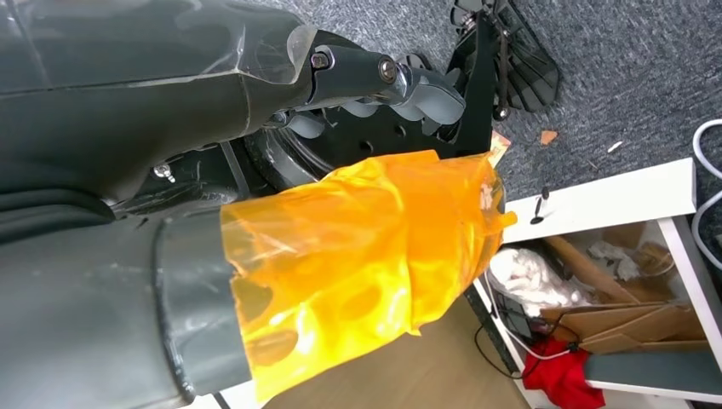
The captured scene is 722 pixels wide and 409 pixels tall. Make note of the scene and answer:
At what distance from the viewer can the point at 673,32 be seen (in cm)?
48.7

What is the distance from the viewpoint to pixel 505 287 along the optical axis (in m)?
0.68

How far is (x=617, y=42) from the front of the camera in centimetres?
52.7

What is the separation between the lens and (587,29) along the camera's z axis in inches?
21.34

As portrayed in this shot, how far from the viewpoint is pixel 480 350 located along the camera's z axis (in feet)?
2.78

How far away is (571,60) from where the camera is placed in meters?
0.57

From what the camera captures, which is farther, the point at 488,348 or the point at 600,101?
the point at 488,348

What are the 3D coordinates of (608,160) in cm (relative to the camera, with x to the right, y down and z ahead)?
(40.6, -7.8, 60.0)

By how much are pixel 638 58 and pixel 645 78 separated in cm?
3.1

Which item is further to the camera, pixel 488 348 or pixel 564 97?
pixel 488 348

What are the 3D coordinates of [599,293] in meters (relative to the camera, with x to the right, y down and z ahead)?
(0.408, 0.146, 0.624)

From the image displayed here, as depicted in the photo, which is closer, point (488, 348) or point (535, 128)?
point (535, 128)

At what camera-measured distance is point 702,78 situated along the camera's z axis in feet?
1.60

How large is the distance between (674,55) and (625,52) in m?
0.06

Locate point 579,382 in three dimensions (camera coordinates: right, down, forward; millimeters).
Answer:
(417, 333, 696)

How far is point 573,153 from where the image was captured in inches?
24.77

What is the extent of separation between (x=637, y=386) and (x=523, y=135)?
46.7 cm

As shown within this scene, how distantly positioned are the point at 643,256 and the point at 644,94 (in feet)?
0.88

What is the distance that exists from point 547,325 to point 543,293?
8.6 centimetres

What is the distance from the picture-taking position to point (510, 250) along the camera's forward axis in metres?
0.66

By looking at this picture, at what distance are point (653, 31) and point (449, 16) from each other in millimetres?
306
